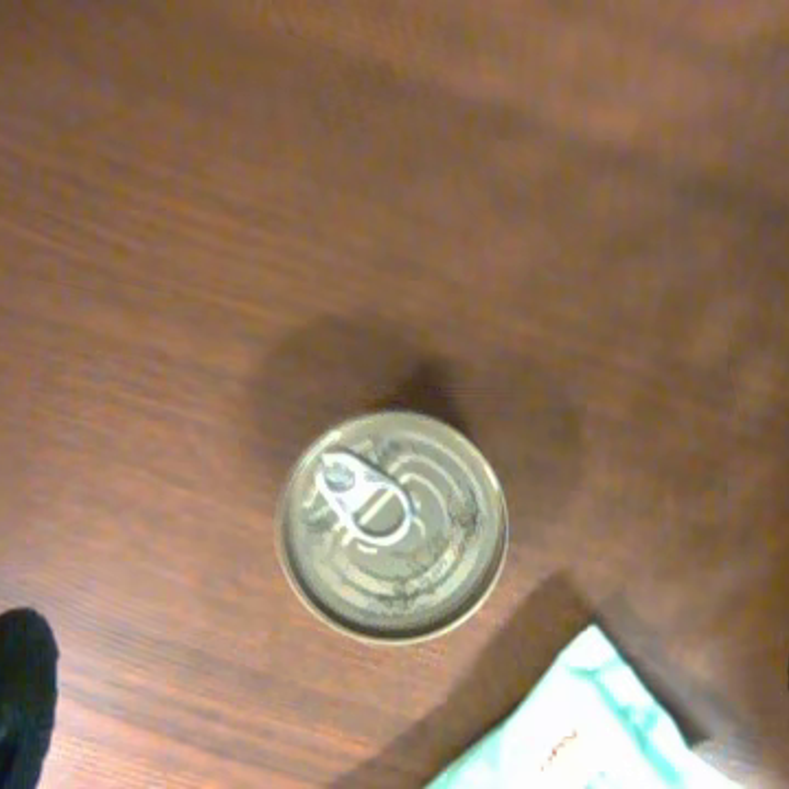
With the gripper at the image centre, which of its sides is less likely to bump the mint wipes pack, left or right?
left
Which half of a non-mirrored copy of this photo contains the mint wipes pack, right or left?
right
